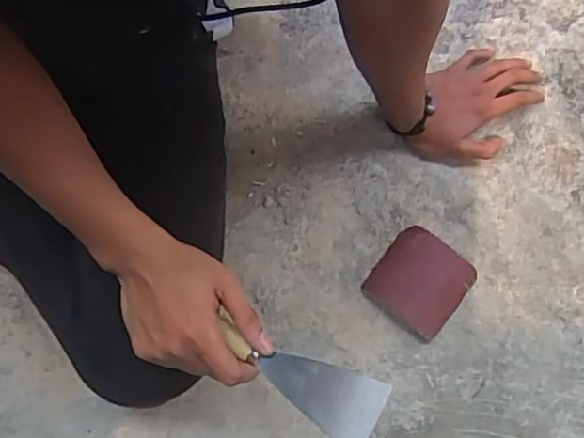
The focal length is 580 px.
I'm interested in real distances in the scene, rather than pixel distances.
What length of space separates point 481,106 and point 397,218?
0.159 metres

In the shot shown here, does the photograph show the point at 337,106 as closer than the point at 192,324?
No

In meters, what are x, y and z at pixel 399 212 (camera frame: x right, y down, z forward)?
(0.125, -0.007, 0.681)

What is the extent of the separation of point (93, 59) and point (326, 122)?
0.304 m

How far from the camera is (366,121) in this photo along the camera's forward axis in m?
0.703

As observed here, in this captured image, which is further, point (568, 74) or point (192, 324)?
point (568, 74)

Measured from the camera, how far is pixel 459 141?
2.203 feet

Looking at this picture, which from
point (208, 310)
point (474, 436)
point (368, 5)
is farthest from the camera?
point (474, 436)

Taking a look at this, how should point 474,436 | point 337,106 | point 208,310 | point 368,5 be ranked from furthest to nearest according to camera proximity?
point 337,106 > point 474,436 > point 208,310 > point 368,5

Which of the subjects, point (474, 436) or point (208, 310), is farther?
point (474, 436)

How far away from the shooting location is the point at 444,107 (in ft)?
2.189

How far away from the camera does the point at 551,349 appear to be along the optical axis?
2.134ft

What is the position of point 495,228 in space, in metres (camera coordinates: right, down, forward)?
(0.235, 0.011, 0.678)

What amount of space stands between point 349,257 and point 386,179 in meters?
0.105

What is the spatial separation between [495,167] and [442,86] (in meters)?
0.117

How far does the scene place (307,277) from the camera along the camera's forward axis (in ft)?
2.174

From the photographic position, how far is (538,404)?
2.088 feet

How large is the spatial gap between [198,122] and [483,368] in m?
0.408

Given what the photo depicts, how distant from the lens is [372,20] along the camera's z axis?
1.430ft

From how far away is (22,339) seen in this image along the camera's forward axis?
2.085 ft

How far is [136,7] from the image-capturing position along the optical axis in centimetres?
51.4

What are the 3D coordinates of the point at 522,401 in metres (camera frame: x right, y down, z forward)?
(0.250, 0.198, 0.638)

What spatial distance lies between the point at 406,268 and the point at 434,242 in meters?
0.044
